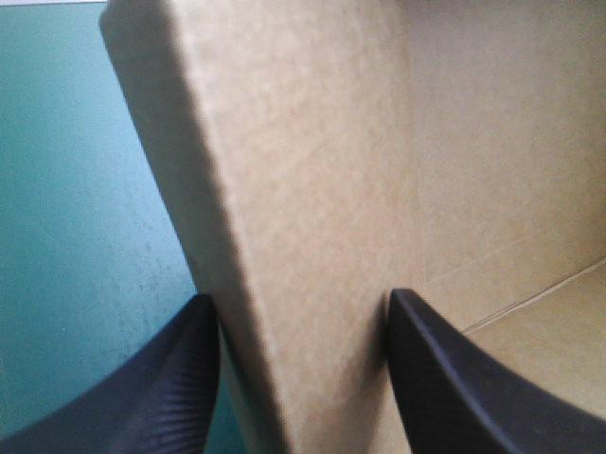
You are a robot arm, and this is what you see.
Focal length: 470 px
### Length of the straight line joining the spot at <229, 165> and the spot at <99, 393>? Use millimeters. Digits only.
42

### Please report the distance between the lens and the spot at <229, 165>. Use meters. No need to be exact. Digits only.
0.08

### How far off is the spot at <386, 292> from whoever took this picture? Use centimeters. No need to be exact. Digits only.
13

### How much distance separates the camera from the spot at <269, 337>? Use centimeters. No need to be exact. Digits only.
9

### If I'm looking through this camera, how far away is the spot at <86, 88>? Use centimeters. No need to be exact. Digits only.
41

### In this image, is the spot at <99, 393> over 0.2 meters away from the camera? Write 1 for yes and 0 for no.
0

